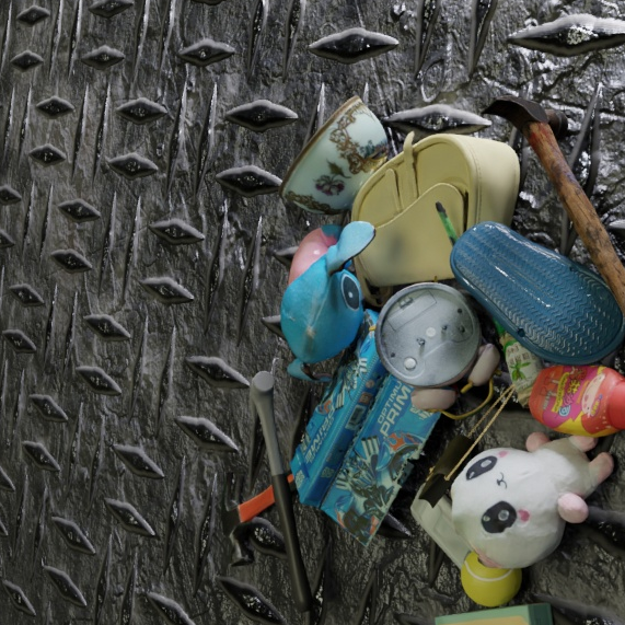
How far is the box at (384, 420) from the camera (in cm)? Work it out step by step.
Edges: (371, 310), (365, 545)
Actual size: about 28.4 cm
Apparent size = sqrt((371 - 365)^2 + (545 - 310)^2) = 235 px
Focal length: about 1000 px
Depth = focal length * actual size / apparent size = 1000 * 28.4 / 235 = 120.9 cm
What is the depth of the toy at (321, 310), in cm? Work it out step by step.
Edges: (329, 226), (309, 379)
Actual size: about 18.6 cm
Apparent size = sqrt((329 - 309)^2 + (379 - 226)^2) = 154 px
Depth = focal length * actual size / apparent size = 1000 * 18.6 / 154 = 120.8 cm
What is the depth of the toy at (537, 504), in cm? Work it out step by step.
Edges: (455, 478), (608, 477)
Actual size: about 15.7 cm
Apparent size = sqrt((608 - 455)^2 + (478 - 477)^2) = 153 px
Depth = focal length * actual size / apparent size = 1000 * 15.7 / 153 = 102.6 cm
